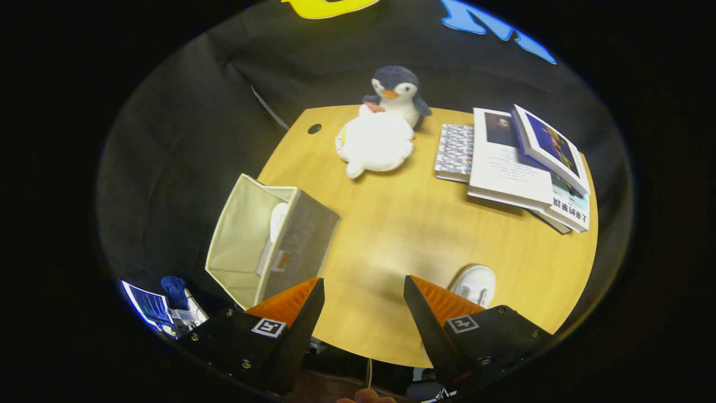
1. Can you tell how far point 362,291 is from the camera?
Around 32.8 centimetres.
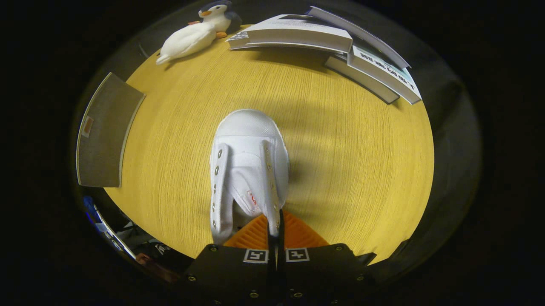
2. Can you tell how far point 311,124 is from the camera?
Around 19.0 centimetres.
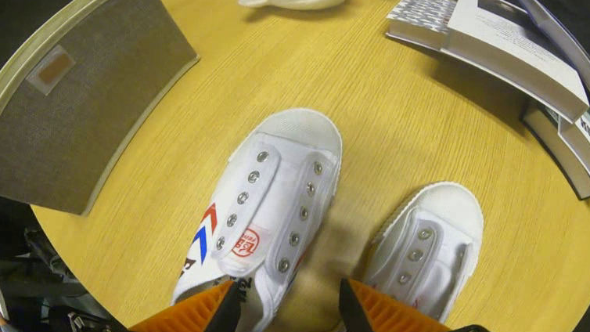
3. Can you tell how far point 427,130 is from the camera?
Around 23.0 centimetres.
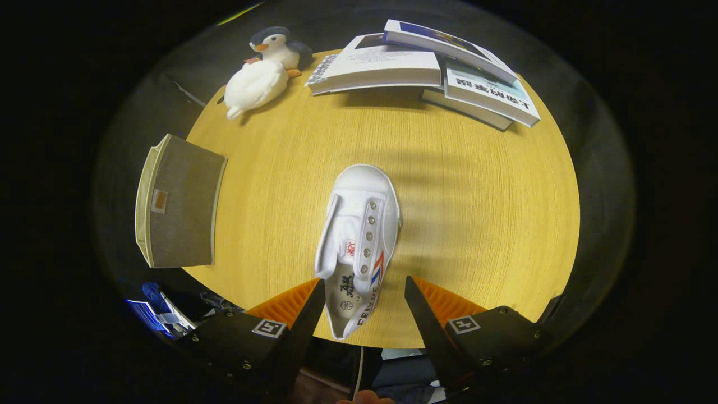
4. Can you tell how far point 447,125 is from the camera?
Around 24.9 centimetres.
